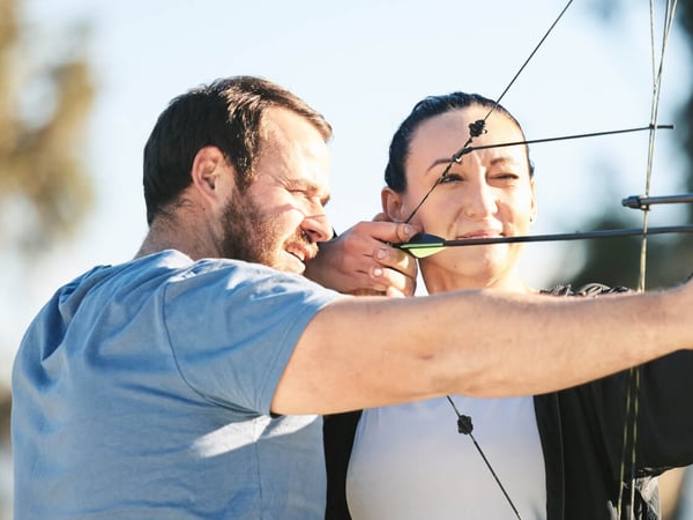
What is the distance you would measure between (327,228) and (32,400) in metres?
0.63

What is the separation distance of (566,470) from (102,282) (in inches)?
34.2

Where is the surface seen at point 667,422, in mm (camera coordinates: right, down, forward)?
(510, 259, 2171)

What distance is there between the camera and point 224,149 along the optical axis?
2.38m

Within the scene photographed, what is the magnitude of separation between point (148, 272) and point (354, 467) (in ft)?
2.26

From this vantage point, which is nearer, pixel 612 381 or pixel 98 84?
pixel 612 381

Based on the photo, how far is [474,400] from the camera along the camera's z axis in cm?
256

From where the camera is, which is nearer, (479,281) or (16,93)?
(479,281)

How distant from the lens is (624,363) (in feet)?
5.36

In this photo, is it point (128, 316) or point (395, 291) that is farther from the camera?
point (395, 291)

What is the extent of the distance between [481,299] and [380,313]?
125 mm

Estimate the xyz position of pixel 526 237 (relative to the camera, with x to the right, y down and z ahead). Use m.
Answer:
(0.30, -0.04, 2.26)

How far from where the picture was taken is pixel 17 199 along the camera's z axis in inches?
467

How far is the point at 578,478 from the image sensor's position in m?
2.39

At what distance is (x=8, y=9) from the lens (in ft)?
38.0

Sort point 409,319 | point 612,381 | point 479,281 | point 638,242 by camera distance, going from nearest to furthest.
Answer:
point 409,319 < point 612,381 < point 479,281 < point 638,242

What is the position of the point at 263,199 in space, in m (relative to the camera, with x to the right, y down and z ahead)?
(-0.14, -0.10, 2.34)

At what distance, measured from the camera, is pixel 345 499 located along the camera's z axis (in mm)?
2495

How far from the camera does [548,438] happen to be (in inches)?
94.7

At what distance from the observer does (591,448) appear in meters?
2.40

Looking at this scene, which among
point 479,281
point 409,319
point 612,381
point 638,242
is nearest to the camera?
point 409,319

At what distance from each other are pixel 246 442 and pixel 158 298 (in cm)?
26

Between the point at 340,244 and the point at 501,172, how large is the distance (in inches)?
14.1
